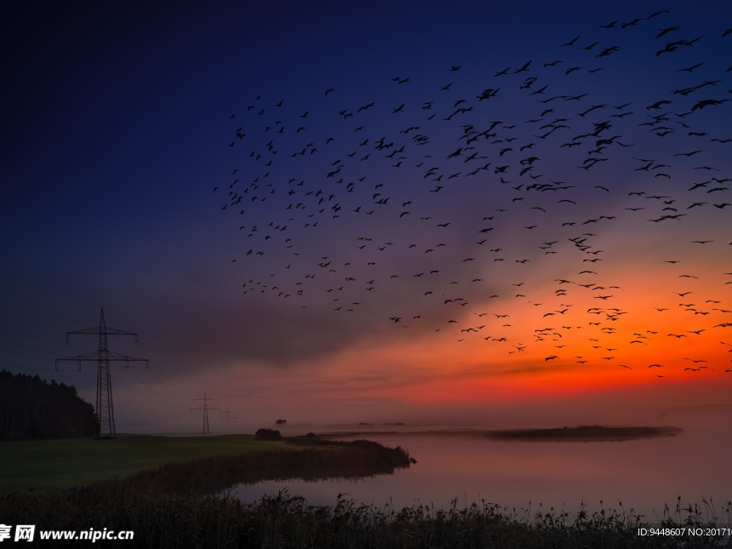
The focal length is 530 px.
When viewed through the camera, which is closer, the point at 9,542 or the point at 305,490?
the point at 9,542

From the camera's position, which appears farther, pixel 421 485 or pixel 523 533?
pixel 421 485

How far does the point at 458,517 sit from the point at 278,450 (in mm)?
52240

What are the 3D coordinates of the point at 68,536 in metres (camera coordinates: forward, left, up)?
(18.91, 10.31, -9.12)

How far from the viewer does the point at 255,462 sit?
2396 inches

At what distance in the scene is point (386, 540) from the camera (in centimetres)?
1887

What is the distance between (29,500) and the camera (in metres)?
23.3

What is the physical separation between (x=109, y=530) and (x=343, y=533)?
28.2 feet

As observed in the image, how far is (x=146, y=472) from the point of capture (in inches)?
1670

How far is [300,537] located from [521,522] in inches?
364

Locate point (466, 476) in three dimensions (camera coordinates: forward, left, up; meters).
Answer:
(59.56, -11.48, -22.87)

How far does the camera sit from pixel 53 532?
761 inches

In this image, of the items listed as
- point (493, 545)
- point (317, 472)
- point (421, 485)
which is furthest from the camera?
point (317, 472)

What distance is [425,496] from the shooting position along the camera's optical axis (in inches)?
1640

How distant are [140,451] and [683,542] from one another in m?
60.4

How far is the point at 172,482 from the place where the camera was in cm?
4405

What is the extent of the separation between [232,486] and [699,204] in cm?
4268

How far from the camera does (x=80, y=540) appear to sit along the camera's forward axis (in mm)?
18942

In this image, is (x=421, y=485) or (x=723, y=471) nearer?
(x=421, y=485)

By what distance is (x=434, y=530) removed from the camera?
1974cm

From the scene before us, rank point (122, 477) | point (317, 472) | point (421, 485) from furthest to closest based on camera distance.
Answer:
1. point (317, 472)
2. point (421, 485)
3. point (122, 477)

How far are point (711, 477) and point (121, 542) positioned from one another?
6377 cm

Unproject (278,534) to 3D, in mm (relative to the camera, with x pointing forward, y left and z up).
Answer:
(18482, 2993, -9015)
